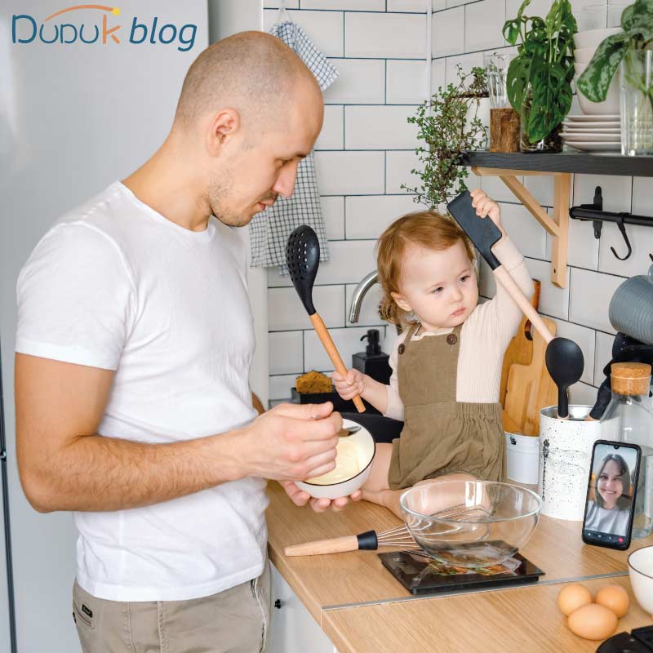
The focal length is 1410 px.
1. Find the depth of the black slotted spoon. In m, please.
around 2.06 m
2. For this image, is the camera closer to the hanging towel at 306,182 or not, when compared with the point at 629,290? (Y/N)
N
3. Does the point at 301,197 appear closer to the camera than the whisk with wooden handle at 389,535 in this picture? (Y/N)
N
4. Which is farther away in this picture, the point at 286,380 or the glass mixing bowl at 471,520?
the point at 286,380
5. At what distance from the camera does the point at 607,70 appear in m?
around 1.89 m
